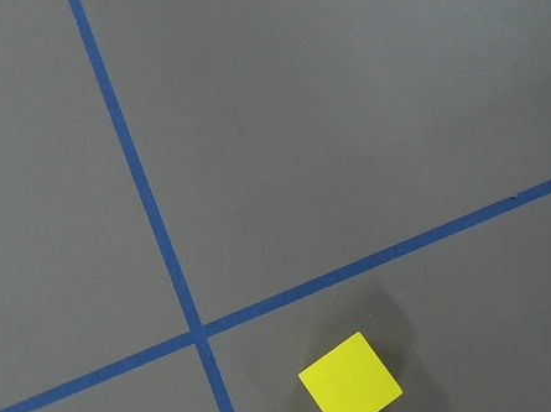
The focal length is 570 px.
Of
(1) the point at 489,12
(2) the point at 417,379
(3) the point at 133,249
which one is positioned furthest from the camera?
(1) the point at 489,12

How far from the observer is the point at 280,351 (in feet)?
1.40

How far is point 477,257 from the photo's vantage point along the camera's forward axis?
1.436ft

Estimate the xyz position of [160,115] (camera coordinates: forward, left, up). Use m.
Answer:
(0.487, 0.096, 0.075)

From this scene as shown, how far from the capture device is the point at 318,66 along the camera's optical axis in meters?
0.49

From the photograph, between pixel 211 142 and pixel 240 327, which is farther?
pixel 211 142

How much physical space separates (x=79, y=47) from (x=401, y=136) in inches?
11.28

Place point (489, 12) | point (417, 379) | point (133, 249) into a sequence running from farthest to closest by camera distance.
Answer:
point (489, 12) → point (133, 249) → point (417, 379)

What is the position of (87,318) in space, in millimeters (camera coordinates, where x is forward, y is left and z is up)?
(443, 145, -87)

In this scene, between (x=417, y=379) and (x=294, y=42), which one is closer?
(x=417, y=379)

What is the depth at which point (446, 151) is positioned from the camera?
46.3cm

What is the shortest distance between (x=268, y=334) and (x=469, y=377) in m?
0.15

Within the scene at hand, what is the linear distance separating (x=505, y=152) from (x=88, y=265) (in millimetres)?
344

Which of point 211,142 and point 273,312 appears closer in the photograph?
point 273,312

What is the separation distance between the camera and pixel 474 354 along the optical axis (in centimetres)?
41.7

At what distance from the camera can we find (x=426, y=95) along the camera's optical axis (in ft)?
1.57

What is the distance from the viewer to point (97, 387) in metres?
0.43

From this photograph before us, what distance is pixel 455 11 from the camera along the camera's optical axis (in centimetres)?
49.8

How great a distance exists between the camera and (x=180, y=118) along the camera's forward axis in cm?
48.6

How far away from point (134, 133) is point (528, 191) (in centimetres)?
32.2

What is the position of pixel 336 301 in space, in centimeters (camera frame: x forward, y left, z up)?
(43.5, -4.6, -7.3)

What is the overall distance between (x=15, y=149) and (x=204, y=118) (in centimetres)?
16.0

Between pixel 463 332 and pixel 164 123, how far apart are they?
292 mm
